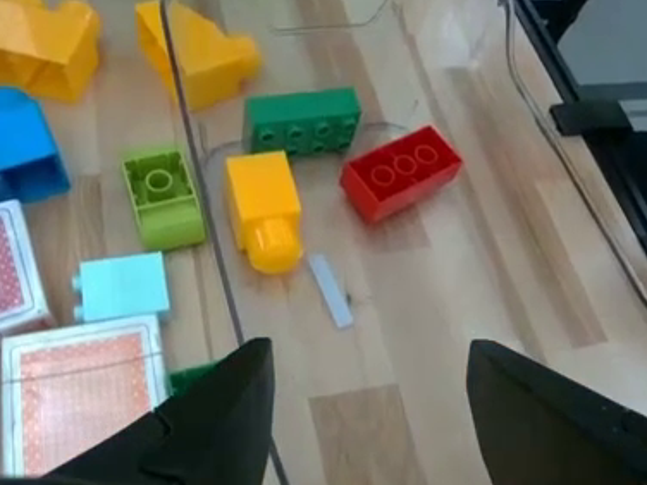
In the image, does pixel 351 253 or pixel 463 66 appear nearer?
pixel 351 253

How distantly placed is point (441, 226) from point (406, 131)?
0.073 m

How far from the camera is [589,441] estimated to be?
65mm

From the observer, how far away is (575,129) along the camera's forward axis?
1.273 ft

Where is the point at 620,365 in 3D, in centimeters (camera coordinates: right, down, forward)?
(16.7, 6.9, 30.7)

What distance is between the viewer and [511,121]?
0.390 metres

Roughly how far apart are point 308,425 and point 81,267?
0.133m

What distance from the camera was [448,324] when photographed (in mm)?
302

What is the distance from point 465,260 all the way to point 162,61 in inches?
8.53

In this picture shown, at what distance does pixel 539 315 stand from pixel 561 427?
0.262 metres

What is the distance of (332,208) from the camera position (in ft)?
1.073

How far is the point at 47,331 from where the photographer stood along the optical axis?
0.259 metres

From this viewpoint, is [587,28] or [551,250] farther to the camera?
[587,28]

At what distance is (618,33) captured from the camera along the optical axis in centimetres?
192.2

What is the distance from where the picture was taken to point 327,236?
31.7 centimetres

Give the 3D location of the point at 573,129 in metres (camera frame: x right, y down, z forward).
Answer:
(0.174, -0.078, 0.388)

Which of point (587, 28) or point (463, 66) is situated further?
point (587, 28)
